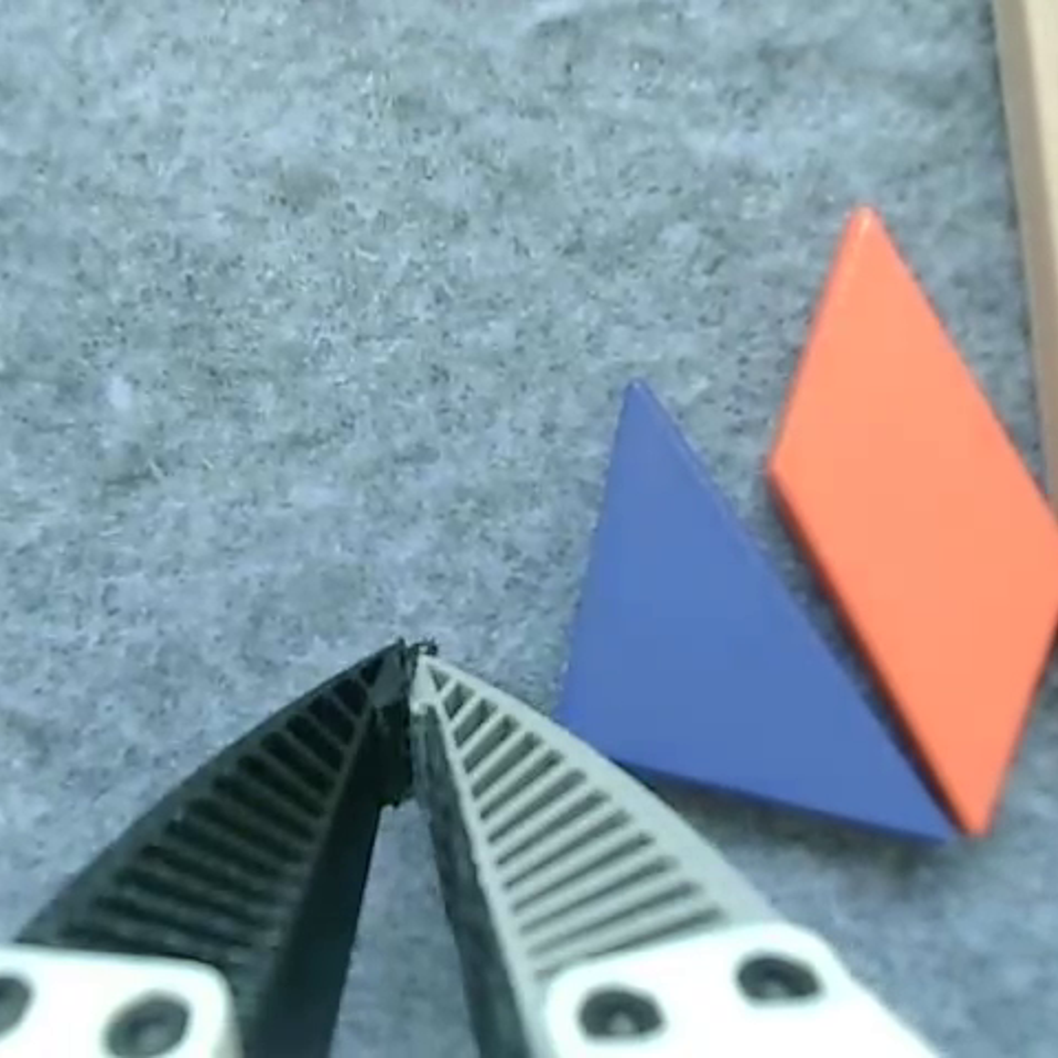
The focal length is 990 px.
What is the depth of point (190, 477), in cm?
13.7
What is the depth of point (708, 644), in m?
0.12
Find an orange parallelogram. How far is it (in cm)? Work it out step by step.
Position in the image: (937, 545)
Edges: (822, 577), (1022, 465)
Apparent size = sqrt((1022 - 822)**2 + (577 - 465)**2) = 229 px
Actual size ~ 2.5 cm
Distance = focal length * actual size / apparent size = 990 * 2.5 / 229 = 10.8 cm
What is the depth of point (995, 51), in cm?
12.5
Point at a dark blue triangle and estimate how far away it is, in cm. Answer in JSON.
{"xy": [702, 682], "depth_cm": 11.7}
